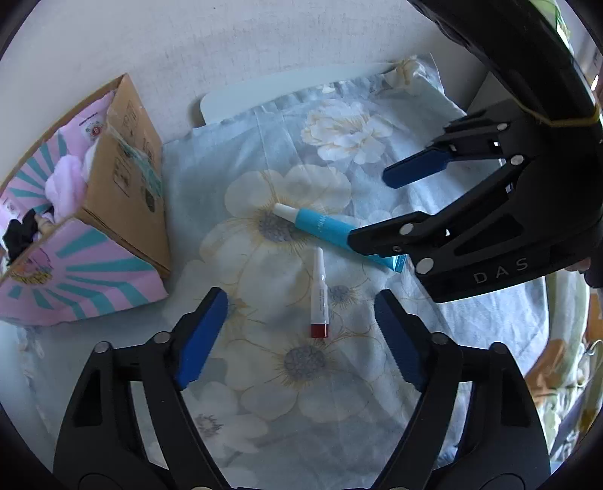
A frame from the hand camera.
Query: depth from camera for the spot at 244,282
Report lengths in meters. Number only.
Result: 0.150
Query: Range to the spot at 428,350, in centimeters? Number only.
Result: 6.6
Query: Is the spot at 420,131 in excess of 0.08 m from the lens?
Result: Yes.
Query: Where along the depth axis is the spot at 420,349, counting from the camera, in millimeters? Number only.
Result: 67
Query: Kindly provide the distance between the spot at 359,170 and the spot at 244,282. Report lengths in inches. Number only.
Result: 5.1
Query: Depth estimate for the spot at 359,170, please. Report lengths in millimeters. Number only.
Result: 188
